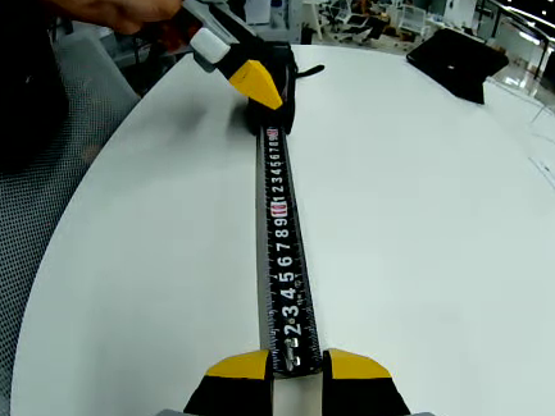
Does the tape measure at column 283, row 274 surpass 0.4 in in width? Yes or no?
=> Yes.
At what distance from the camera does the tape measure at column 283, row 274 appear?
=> 5.7 in.
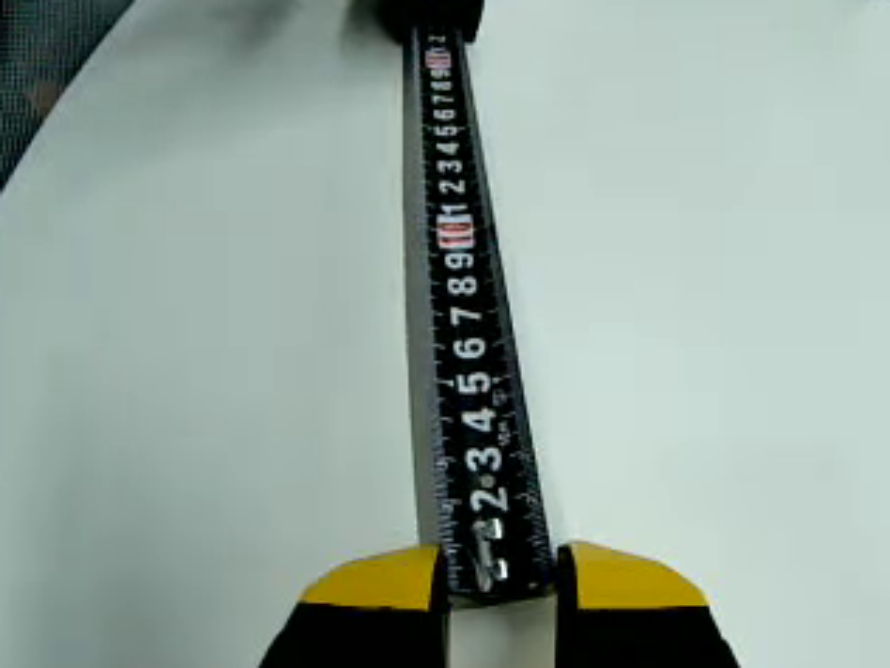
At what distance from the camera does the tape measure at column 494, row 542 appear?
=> 4.5 in.
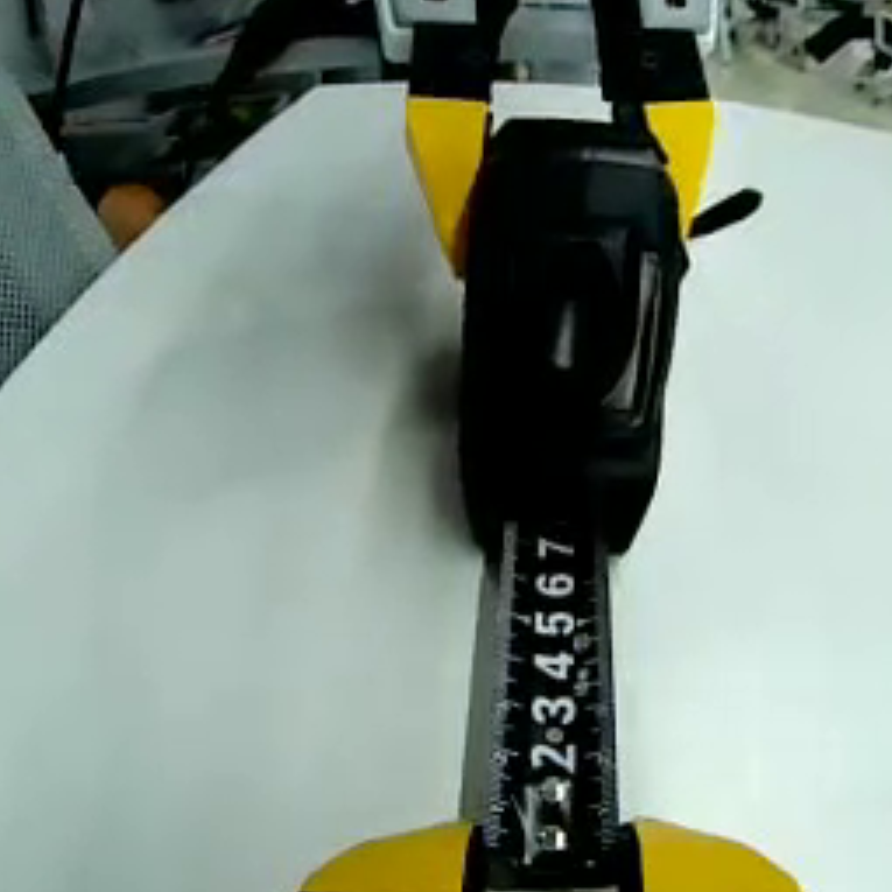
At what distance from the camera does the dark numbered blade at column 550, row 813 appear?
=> 4.7 in.
